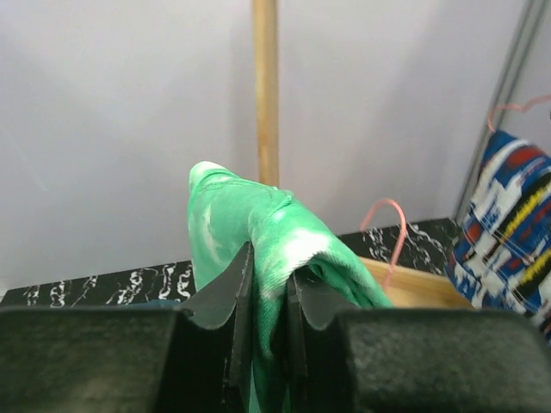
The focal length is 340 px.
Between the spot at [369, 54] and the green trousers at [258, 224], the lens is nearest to the green trousers at [258, 224].
